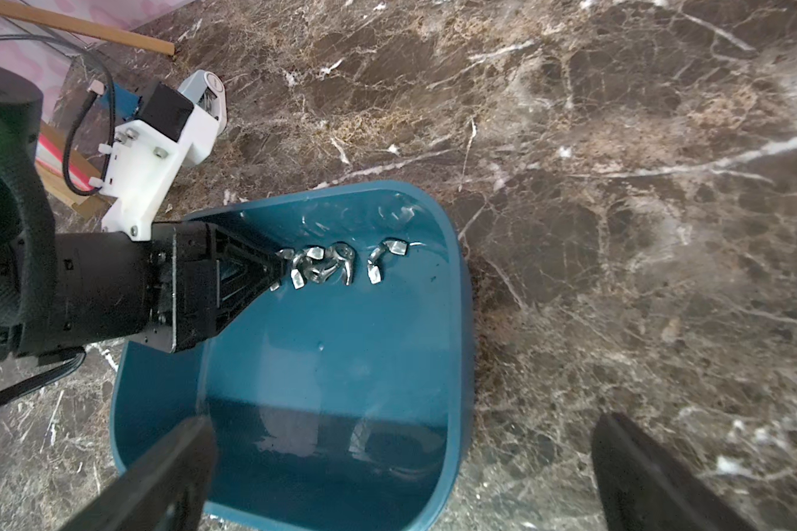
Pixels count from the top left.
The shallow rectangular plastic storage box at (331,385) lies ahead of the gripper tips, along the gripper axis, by 13 centimetres.
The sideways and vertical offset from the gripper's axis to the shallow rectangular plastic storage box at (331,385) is 4 centimetres to the left and 13 centimetres down.
